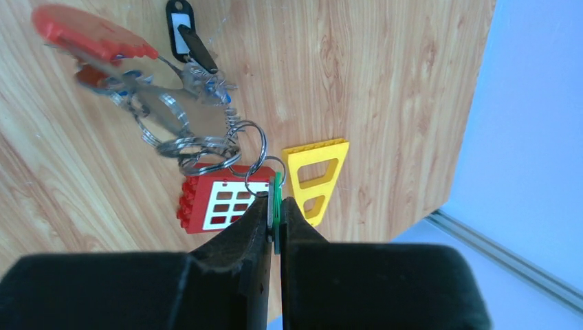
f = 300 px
The camera's distance to the spot at pixel <520, 192> comes out to 54.4 centimetres.
The camera's distance to the spot at pixel <27, 72> comes out to 20.0 centimetres.
The camera's distance to the spot at pixel <351, 73> comes out to 36.0 centimetres.
